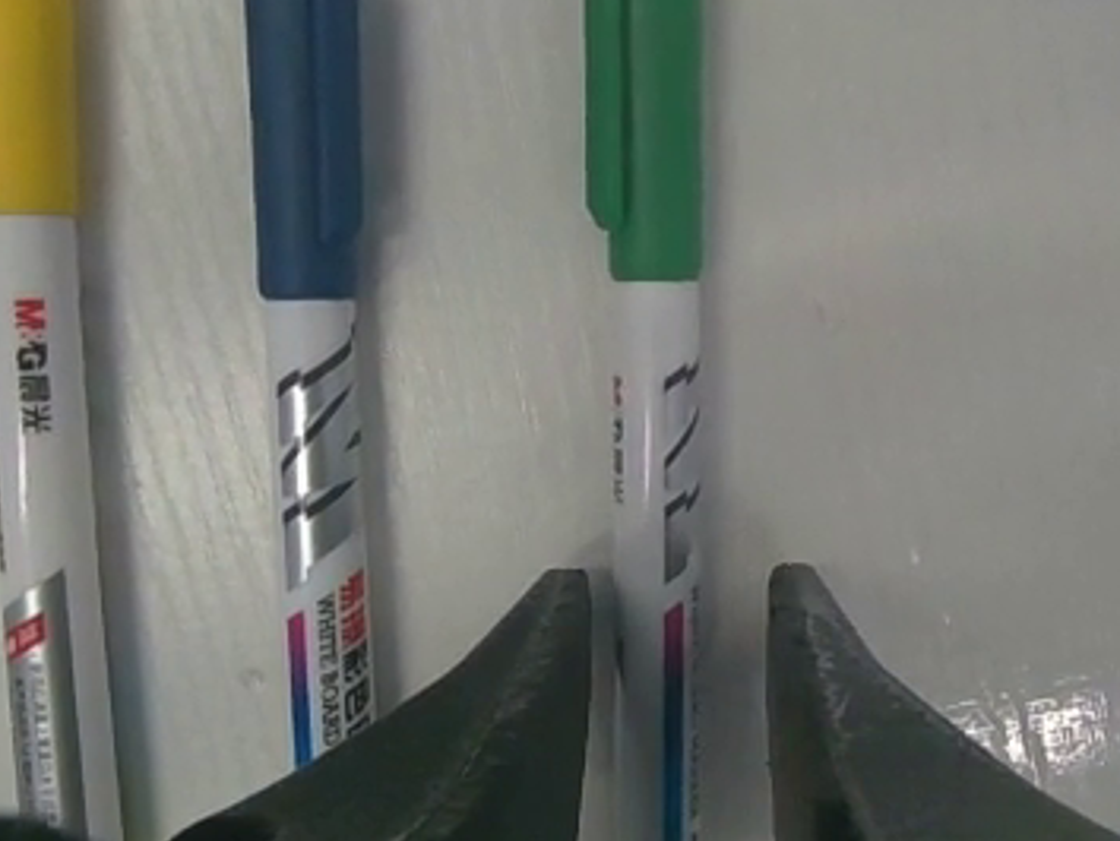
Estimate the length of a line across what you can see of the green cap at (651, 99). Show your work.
Real size ≈ 1.3 cm
Edges: (586, 99), (700, 99)
Apparent size = 700 − 586 = 114 px
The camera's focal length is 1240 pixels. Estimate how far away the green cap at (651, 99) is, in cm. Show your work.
Distance from the camera = focal length × real size ÷ apparent size = 1240 × 1.3 ÷ 114 = 14.1 cm
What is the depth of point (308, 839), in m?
0.07
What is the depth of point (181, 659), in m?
0.15
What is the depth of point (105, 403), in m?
0.14
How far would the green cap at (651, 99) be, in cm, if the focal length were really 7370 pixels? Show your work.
Distance from the camera = focal length × real size ÷ apparent size = 7370 × 1.3 ÷ 114 = 84.0 cm
